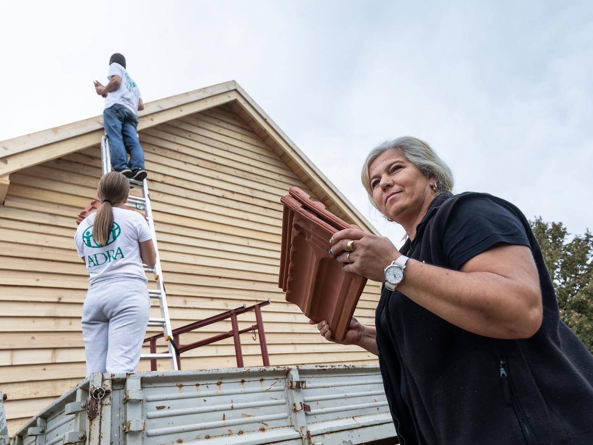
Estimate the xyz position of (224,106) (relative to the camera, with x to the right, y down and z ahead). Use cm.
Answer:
(-142, -230, 828)

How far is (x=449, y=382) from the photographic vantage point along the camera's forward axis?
3.87 feet

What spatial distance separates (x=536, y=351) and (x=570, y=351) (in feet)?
0.54

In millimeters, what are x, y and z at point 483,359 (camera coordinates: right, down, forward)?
(488, 357, 1110)

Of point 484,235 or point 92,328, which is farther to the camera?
point 92,328

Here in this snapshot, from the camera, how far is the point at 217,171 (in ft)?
24.3

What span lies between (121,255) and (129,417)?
133 cm

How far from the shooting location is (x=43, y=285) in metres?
4.67

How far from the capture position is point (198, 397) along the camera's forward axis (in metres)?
2.12

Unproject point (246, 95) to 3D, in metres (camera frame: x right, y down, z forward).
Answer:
(-0.97, -2.47, 8.14)

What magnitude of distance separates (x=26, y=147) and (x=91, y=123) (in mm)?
1004

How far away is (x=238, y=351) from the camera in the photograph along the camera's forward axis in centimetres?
408

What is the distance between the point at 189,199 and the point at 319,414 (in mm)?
4705

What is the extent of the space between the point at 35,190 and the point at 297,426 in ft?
14.7

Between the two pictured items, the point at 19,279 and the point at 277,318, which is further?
the point at 277,318

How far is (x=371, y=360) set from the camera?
7812mm

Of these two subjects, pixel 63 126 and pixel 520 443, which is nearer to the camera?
pixel 520 443

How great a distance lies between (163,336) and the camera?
4.81 metres

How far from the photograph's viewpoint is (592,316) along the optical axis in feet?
90.9

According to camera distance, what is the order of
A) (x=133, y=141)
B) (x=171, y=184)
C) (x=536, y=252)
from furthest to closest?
(x=171, y=184) → (x=133, y=141) → (x=536, y=252)

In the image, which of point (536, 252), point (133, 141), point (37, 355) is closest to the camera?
point (536, 252)

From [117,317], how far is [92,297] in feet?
0.75

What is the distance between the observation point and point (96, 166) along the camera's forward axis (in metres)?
5.80
